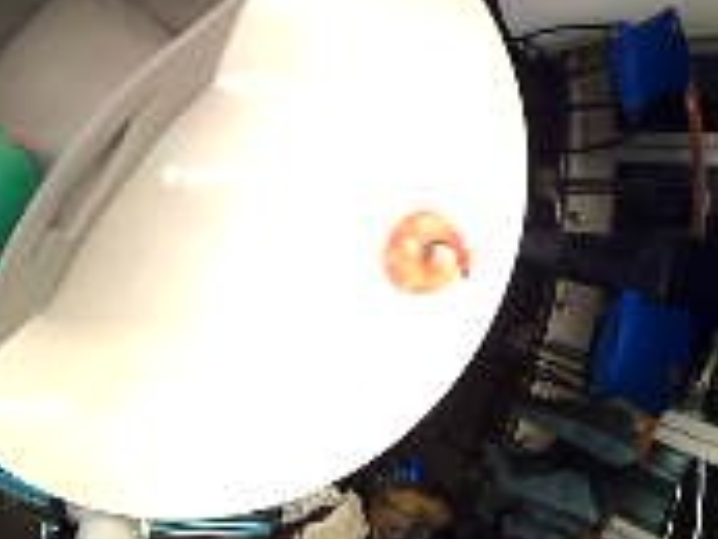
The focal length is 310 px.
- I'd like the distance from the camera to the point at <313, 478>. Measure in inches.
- 16.4 inches.
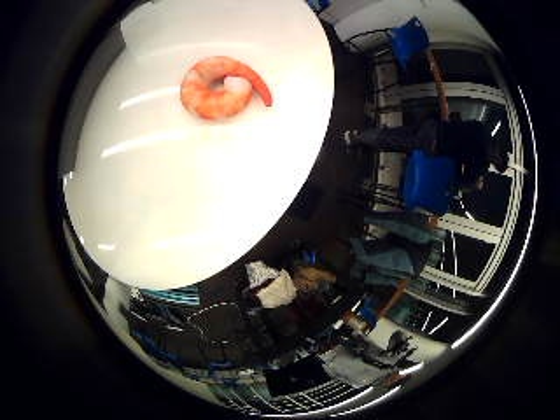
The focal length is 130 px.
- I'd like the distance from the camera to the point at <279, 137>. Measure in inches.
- 9.9 inches.
